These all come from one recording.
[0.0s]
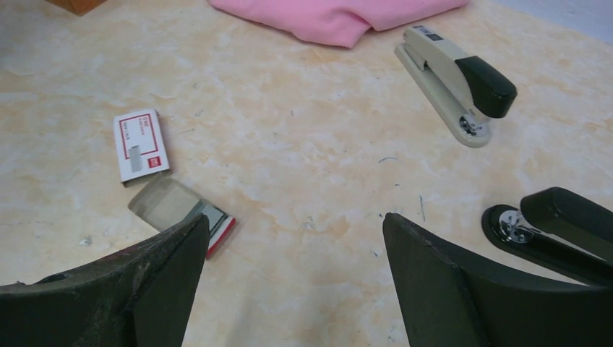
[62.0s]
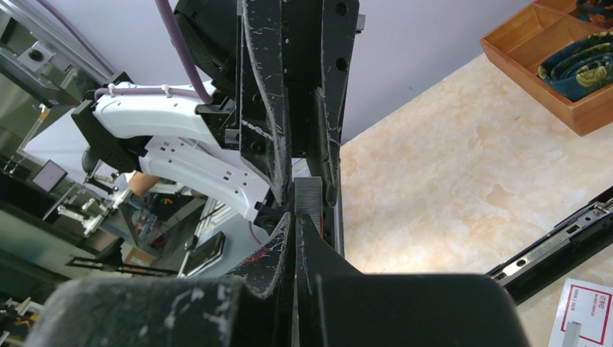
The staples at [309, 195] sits 0.144 m from the camera.
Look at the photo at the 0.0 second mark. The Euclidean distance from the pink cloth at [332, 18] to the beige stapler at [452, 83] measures 0.147 m.
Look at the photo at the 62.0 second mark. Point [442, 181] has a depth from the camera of 0.471 m.
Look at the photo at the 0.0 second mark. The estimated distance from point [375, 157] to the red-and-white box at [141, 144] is 0.210 m.
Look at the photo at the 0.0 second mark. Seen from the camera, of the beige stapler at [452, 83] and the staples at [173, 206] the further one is the beige stapler.
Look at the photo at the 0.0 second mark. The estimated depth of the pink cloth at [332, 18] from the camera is 0.346 m.
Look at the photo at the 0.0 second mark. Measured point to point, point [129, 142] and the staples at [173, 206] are 0.073 m apart.
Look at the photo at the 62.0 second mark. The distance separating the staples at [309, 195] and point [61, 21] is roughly 0.786 m.
